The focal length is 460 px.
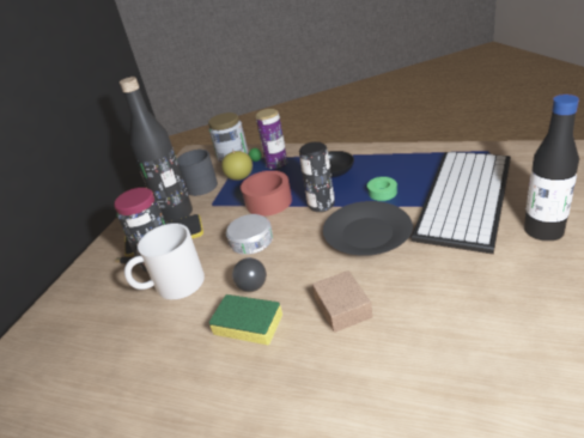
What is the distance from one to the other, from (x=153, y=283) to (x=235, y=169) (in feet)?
1.14

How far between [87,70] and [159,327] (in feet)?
2.09

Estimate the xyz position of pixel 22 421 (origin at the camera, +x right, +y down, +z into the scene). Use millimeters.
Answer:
(-369, 277, 638)

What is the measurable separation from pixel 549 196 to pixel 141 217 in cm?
64.9

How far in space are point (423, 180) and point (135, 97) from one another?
1.922ft

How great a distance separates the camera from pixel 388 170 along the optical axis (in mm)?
1005

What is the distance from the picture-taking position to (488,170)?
2.996 feet

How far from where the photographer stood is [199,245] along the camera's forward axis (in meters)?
0.90

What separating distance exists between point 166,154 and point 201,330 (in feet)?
1.20

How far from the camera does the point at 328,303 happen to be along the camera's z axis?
2.228ft

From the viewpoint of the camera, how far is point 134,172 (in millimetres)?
1202

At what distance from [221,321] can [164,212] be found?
35.8 cm

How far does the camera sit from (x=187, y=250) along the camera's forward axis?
0.76 meters

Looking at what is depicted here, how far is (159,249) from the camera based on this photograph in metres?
0.82

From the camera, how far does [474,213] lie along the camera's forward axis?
81.7 centimetres

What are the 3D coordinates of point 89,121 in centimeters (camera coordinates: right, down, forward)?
(-46.4, -22.3, 103.9)

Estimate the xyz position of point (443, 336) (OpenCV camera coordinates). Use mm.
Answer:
(205, 160, 643)

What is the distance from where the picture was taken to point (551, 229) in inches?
29.27
